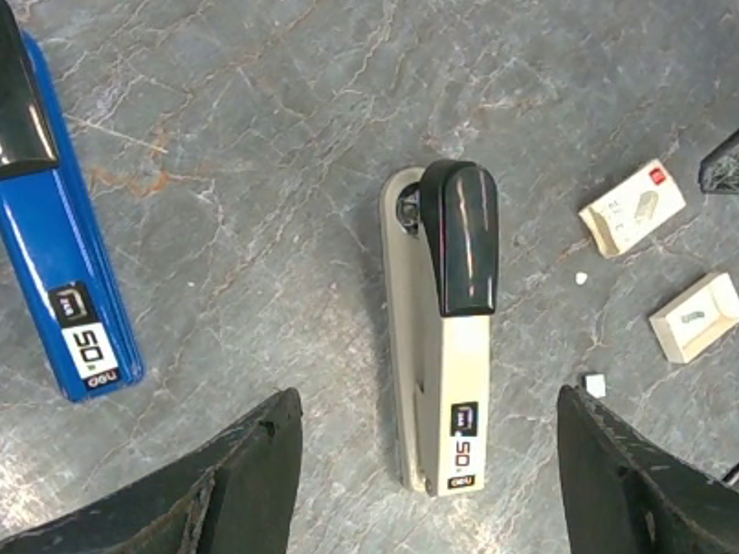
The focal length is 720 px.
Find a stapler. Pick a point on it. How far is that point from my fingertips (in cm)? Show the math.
Where the fingertips would meet: at (426, 405), depth ≈ 14.9 cm
Stapler: at (439, 208), depth ≈ 29.1 cm
Forward = object depth − fingertip depth = 29.1 − 14.9 = 14.2 cm
Right of the fingertips ≈ 0.3 cm
Down from the fingertips ≈ -6.1 cm
Distance = √(forward² + right² + down²) = √(14.2² + 0.3² + (-6.1)²) = 15.5 cm
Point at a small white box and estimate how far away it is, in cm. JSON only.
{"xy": [708, 309], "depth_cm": 40.4}
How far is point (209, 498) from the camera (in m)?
0.091
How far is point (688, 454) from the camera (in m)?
0.413
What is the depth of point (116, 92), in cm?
30.0
